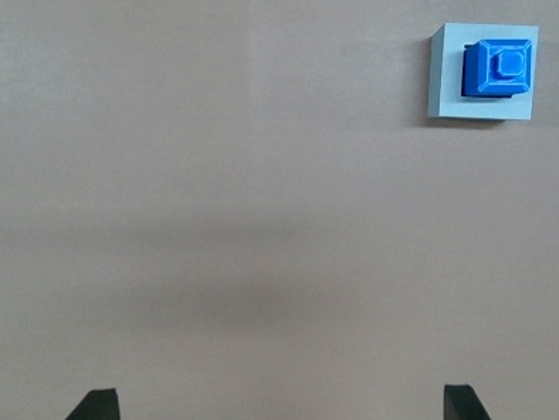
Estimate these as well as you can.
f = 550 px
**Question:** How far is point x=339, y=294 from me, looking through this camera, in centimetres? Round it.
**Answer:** 65

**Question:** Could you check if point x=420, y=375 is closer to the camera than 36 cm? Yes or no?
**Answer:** no

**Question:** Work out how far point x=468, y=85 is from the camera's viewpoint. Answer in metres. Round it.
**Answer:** 0.50

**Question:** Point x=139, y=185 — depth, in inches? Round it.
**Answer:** 26

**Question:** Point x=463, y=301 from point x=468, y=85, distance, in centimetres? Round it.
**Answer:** 26

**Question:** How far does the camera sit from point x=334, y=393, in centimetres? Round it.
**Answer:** 67

